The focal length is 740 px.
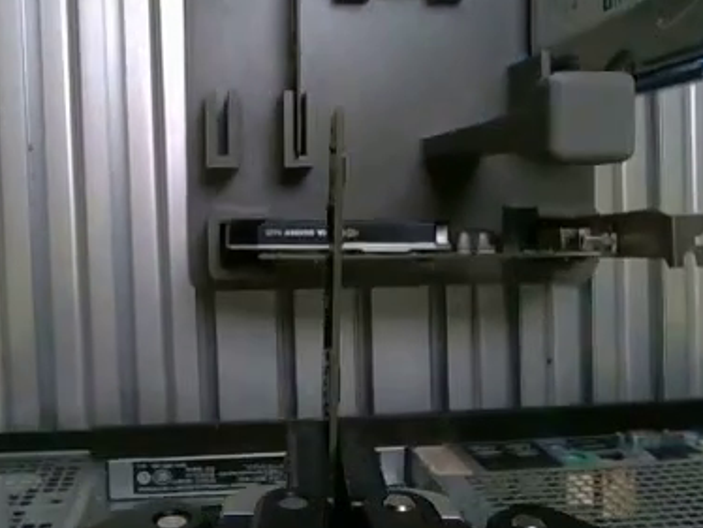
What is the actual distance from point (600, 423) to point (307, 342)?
0.152 meters

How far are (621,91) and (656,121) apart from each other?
180 millimetres

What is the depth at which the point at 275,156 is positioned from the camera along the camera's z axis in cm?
35.7

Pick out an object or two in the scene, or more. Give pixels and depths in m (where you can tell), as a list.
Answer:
- grey holder tray (252,55): 0.353 m
- ram (333,282)

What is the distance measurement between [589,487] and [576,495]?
0.010 m

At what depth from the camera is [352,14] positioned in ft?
1.185

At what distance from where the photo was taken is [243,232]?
29.5 centimetres

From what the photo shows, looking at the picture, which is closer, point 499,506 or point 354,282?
point 499,506

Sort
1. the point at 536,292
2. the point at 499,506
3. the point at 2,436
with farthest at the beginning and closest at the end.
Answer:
the point at 536,292 → the point at 2,436 → the point at 499,506

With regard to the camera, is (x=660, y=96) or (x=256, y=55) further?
(x=660, y=96)

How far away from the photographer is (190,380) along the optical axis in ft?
1.194

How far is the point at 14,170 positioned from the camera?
1.114ft

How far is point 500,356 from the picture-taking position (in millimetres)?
397

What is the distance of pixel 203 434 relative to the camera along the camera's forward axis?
35.2 cm

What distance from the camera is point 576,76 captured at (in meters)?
0.243

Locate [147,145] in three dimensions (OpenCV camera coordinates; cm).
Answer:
(-10.0, -5.8, 35.2)

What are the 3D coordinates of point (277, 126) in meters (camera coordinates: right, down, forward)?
(-0.036, -0.067, 0.357)
